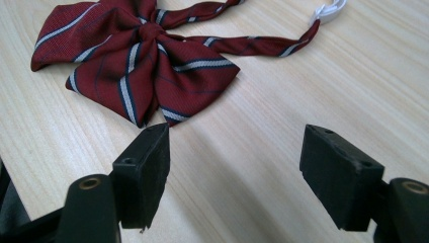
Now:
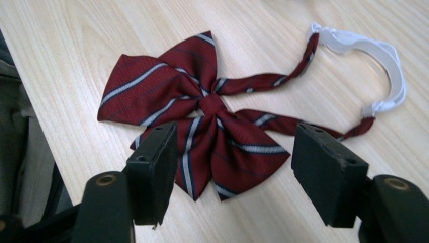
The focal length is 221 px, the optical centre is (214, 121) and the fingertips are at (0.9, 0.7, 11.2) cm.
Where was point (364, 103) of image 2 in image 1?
[310, 17]
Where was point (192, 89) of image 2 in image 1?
[130, 19]
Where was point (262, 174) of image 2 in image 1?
[213, 92]
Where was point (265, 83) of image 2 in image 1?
[207, 11]
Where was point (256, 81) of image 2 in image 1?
[197, 10]
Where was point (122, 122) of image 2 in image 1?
[56, 61]
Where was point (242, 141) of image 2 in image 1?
[185, 59]
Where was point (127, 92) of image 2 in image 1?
[62, 34]
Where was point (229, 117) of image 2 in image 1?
[170, 39]
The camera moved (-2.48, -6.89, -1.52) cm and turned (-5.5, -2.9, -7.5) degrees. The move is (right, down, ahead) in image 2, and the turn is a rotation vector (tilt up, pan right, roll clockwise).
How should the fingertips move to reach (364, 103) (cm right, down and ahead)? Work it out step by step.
Match in image 1: (310, 17)
Lens distortion: small
Without the rotation = (310, 17) rotated by (5.5, 2.9, 7.5) degrees = (344, 2)
Parallax in y = 2 − 103 = -101 px
Pixels from centre = 2 − 121 = -119 px
Depth = (focal length × move down − pixels from centre × move ahead) / parallax = (221 × (-6.89) − (-119) × (-1.52)) / (-101) = (-1522.69 − 180.88) / (-101) = -1703.57 / (-101) = 16.9 cm
Right of the camera ≈ 11.7 cm
Down from the camera ≈ -1.4 cm
From the fingertips = (right, down, depth) − fingertips = (11.7, -1.4, 16.9) − (0.9, 0.7, 11.2) = (10.8, -2.1, 5.7) cm
Would the fingertips close on that exact spot? no
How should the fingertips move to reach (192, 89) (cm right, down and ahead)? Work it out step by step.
Match in image 1: (130, 19)
Lens distortion: small
Without the rotation = (130, 19) rotated by (5.5, 2.9, 7.5) degrees = (154, -16)
Parallax in y = -16 − 89 = -105 px
Pixels from centre = -16 − 121 = -137 px
Depth = (focal length × move down − pixels from centre × move ahead) / parallax = (221 × (-6.89) − (-137) × (-1.52)) / (-105) = (-1522.69 − 208.24) / (-105) = -1730.93 / (-105) = 16.5 cm
Right of the camera = (x − centre x) × depth / focal length = (192 − 214) × 16.5 / 221 = -1.6 cm
Down from the camera = (y − centre y) × depth / focal length = (89 − 121) × 16.5 / 221 = -2.4 cm
From the fingertips = (right, down, depth) − fingertips = (-1.6, -2.4, 16.5) − (0.9, 0.7, 11.2) = (-2.5, -3.1, 5.3) cm
Would the fingertips close on that exact spot? no
